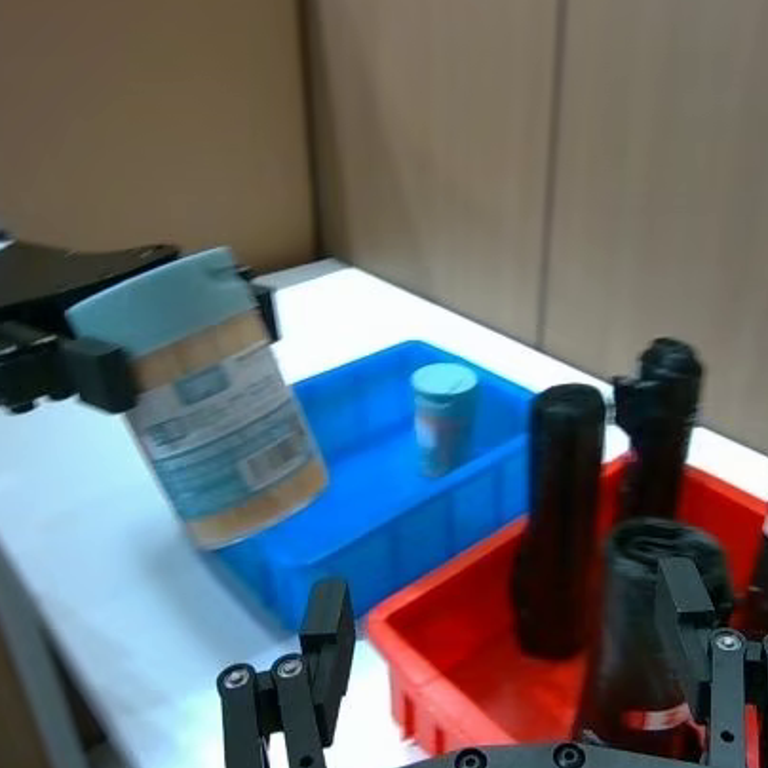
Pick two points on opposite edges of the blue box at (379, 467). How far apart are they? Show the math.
Actual size ≈ 24.3 cm
Opposite edges: (221, 566), (513, 384)
Size in the image = sqrt((513 - 221)^2 + (566 - 384)^2) = 344 px
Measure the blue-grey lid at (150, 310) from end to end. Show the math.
Actual size ≈ 4.3 cm
Opposite edges: (90, 335), (236, 276)
Size in the image = sqrt((236 - 90)^2 + (335 - 276)^2) = 157 px
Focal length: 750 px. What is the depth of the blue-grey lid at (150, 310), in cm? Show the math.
Distance from the camera = focal length * actual size / size in the image = 750 * 4.3 / 157 = 20.5 cm
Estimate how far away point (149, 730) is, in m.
0.383
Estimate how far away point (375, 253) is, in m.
0.941
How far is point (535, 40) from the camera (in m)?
0.669
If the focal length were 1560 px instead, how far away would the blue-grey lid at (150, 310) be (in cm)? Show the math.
Distance from the camera = focal length * actual size / size in the image = 1560 * 4.3 / 157 = 42.7 cm
